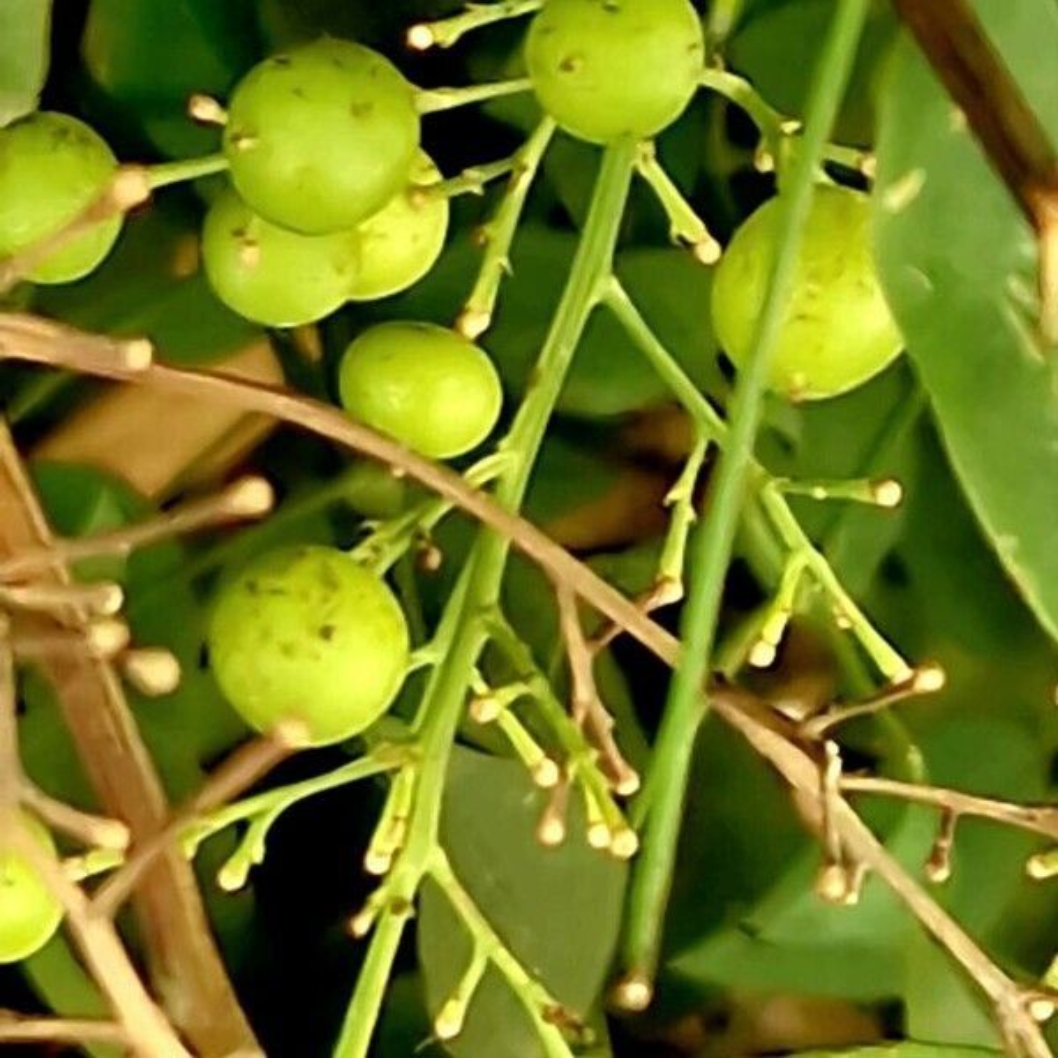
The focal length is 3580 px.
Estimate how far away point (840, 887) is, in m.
0.136
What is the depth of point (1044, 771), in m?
0.169
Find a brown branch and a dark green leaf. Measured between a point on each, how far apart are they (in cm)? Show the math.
Brown branch: pixel (591, 697), depth ≈ 13.9 cm
Dark green leaf: pixel (517, 905), depth ≈ 15.6 cm
Offset in the image plane ≈ 1.0 cm
Depth offset = 15.6 - 13.9 = 1.7 cm
Total distance = sqrt(offset in the image plane^2 + depth offset^2) = sqrt(1.0^2 + 1.7^2) = 2.0 cm
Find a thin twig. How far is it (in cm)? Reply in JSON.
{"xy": [196, 806], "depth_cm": 12.6}
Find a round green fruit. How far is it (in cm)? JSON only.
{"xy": [819, 300], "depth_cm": 13.7}
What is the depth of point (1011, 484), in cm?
13.2
